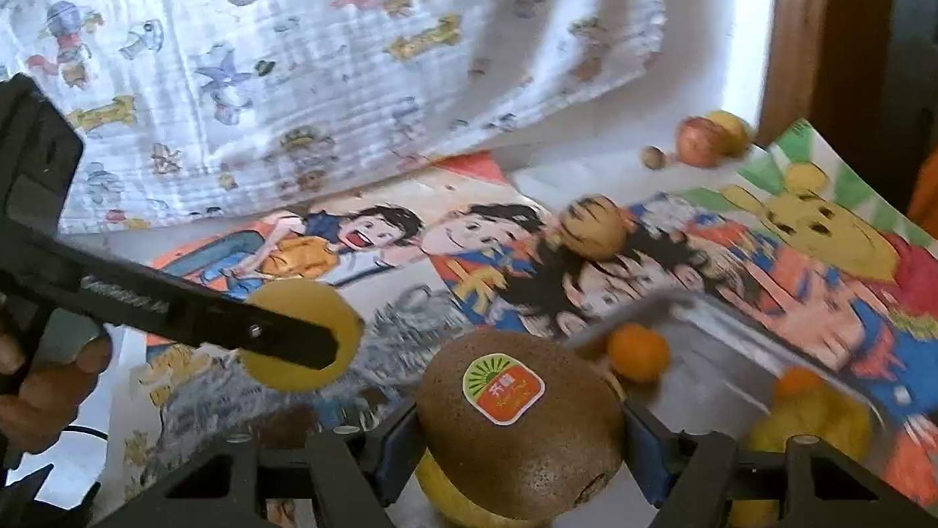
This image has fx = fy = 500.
**Camera distance of the sticker @ x=500, y=384?**
12.1cm

**Of the cartoon-print cloth @ x=257, y=22 and the brown kiwi, which sits deeper in the scene?**
the cartoon-print cloth

**Give your best guess for how wide the brown kiwi is.**
5.6cm

